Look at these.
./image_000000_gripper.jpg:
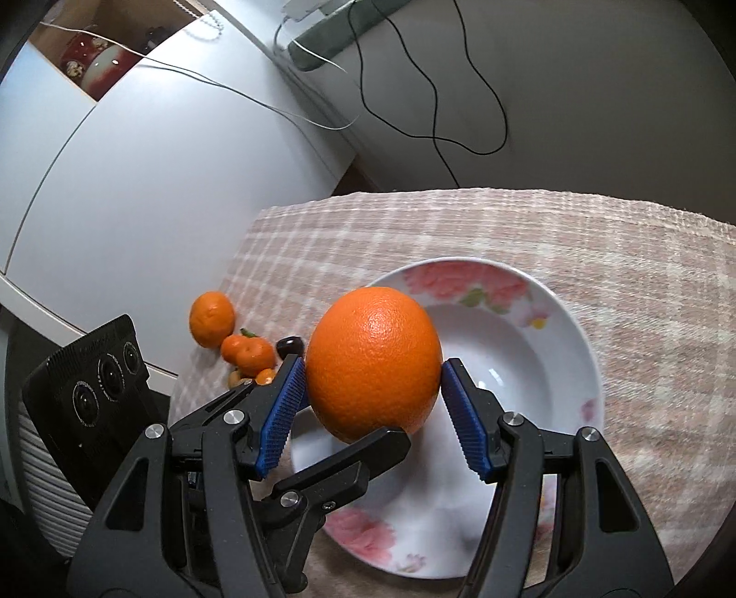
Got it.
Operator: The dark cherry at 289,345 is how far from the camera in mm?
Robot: 231 millimetres
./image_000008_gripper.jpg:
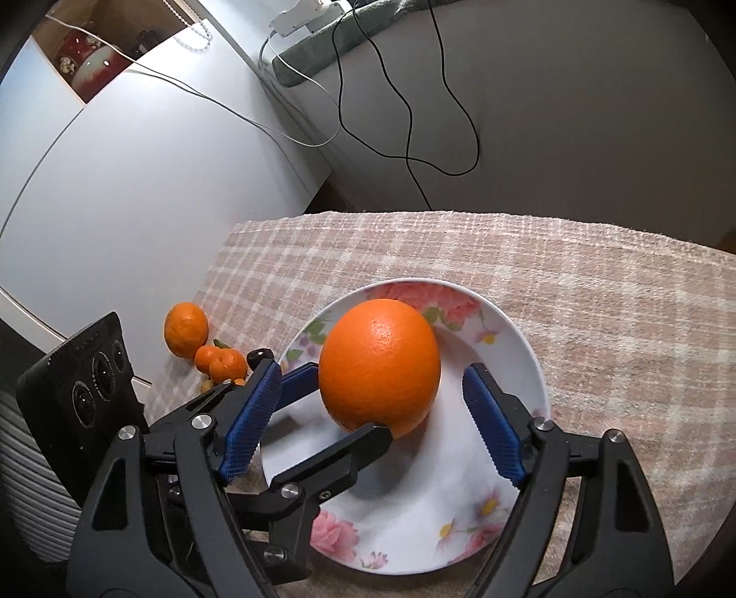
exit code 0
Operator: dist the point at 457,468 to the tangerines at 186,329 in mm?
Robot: 331 millimetres
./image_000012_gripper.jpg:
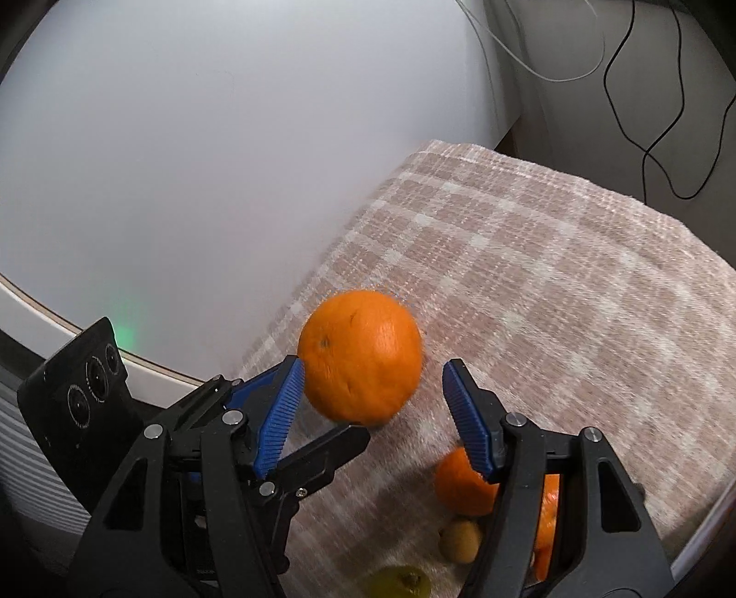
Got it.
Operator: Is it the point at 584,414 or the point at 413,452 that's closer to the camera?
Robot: The point at 584,414
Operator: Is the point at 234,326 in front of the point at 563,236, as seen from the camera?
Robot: Nope
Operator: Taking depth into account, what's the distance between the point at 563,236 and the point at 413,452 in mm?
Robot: 162 millimetres
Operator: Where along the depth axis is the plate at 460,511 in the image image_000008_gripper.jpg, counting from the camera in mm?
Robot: 105 millimetres
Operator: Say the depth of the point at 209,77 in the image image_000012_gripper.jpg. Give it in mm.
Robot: 129 millimetres
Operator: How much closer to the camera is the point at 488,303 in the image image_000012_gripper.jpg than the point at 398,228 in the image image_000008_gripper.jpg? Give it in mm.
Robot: 101 millimetres
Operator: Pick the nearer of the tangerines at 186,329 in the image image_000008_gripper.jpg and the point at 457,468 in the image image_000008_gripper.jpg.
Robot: The point at 457,468 in the image image_000008_gripper.jpg
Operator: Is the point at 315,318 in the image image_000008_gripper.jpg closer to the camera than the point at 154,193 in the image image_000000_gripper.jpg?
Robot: Yep
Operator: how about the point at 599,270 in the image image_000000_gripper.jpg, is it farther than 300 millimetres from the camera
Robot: Nope
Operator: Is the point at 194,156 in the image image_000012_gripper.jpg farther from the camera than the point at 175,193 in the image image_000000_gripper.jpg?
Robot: Nope
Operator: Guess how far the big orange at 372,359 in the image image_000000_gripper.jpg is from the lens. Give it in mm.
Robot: 102 millimetres
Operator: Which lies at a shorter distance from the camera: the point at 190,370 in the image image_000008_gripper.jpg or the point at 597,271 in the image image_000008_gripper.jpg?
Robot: The point at 597,271 in the image image_000008_gripper.jpg
